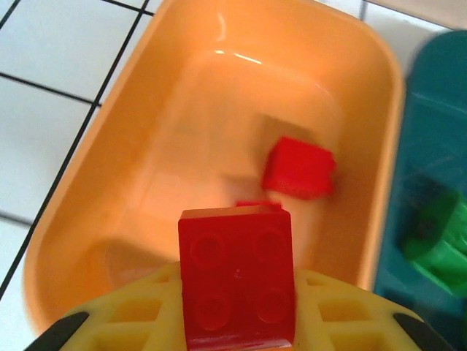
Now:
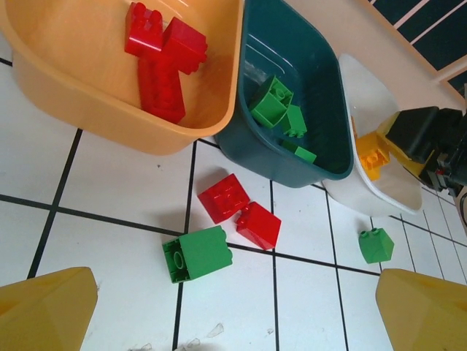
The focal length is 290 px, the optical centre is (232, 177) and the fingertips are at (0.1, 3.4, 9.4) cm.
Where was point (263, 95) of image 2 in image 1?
[434, 243]
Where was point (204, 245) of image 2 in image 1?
out of view
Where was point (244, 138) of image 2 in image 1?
out of view
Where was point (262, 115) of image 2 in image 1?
[431, 272]
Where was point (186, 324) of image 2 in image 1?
out of view
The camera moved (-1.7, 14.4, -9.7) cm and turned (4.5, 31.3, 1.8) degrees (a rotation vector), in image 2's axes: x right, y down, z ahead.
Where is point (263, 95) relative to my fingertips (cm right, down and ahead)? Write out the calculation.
Match in image 1: (434, 243)
Lens distortion: small
With the camera's turn undone = (434, 243) rotated by (-4.5, -31.3, -1.8) degrees = (253, 250)
Disparity in y = 250 - 95 = 155 px
Pixels from centre = 250 - 177 = 73 px
Depth = (focal length * move down - pixels from centre * move ahead) / disparity = (290 * 14.4 - 73 * (-9.7)) / 155 = (4176 - (-708.1)) / 155 = 4884.1 / 155 = 31.5 cm
Right of the camera = (x - centre x) * depth / focal length = (263 - 232) * 31.5 / 290 = 3.4 cm
Down from the camera = (y - centre y) * depth / focal length = (95 - 177) * 31.5 / 290 = -8.9 cm
From the fingertips = (right, down, depth) - fingertips = (3.4, -8.9, 31.5) - (0.1, 3.4, 9.4) = (3.3, -12.3, 22.1) cm
If I closed now, would that point be between the fingertips? no
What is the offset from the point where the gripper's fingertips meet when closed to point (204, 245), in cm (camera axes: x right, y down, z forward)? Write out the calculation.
Match in image 1: out of view, so can't triangulate
Depth by eye ~ 21.6 cm
Right of the camera = (x - centre x) * depth / focal length = (204 - 232) * 21.6 / 290 = -2.1 cm
Down from the camera = (y - centre y) * depth / focal length = (245 - 177) * 21.6 / 290 = 5.1 cm
From the fingertips = (right, down, depth) - fingertips = (-2.1, 5.1, 21.6) - (0.1, 3.4, 9.4) = (-2.2, 1.7, 12.2) cm
If I closed now, would that point be between the fingertips? no
